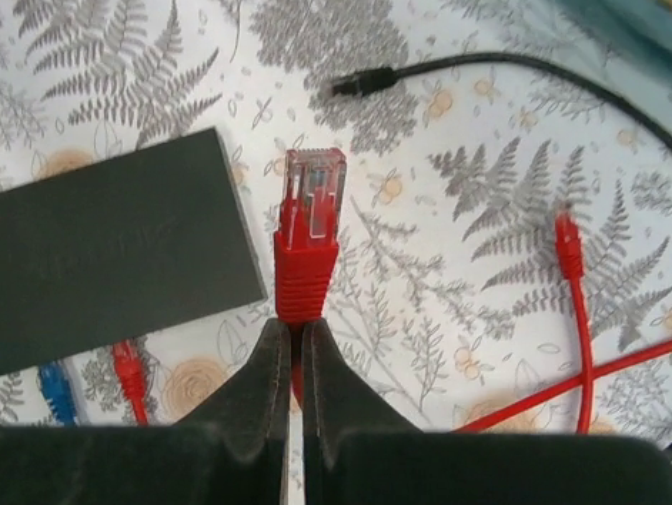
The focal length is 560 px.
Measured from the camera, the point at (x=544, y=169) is 33 cm away.
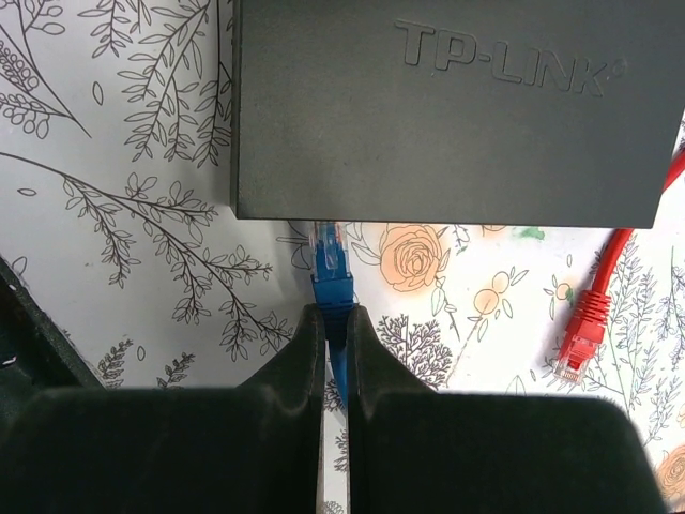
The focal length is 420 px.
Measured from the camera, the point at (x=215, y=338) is 14 cm away.
